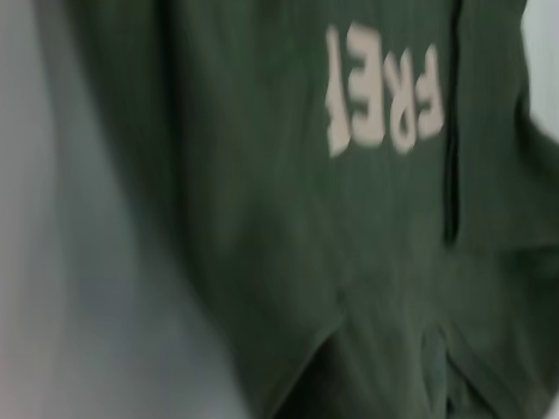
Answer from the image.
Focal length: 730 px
What distance separates the spot at <151, 388> from the camera?
A: 23 centimetres B: 11 centimetres
=> A: 23 centimetres
how far the spot at <558, 107> from the spot at <81, 399>
A: 55 centimetres B: 235 centimetres C: 113 centimetres D: 26 centimetres
=> A: 55 centimetres
Depth reading at the spot at <81, 399>?
A: 21 centimetres B: 5 centimetres C: 10 centimetres D: 41 centimetres
=> A: 21 centimetres
Distance of the spot at <83, 322> from the lens?
A: 12 centimetres B: 21 centimetres C: 37 centimetres
=> B: 21 centimetres
Need depth of the spot at <4, 20> from the camera.
A: 90 centimetres B: 41 centimetres C: 19 centimetres
=> C: 19 centimetres
Say the depth of the spot at <36, 302>.
A: 10 centimetres B: 20 centimetres
=> B: 20 centimetres
From where the camera stands, is the spot at <558, 107> or the spot at <102, 108> closer?
A: the spot at <102, 108> B: the spot at <558, 107>
=> A: the spot at <102, 108>
Not the pixel distance, the real one: how far is the spot at <151, 388> from the spot at <36, 302>?
A: 36 centimetres B: 10 centimetres C: 19 centimetres D: 5 centimetres
=> D: 5 centimetres
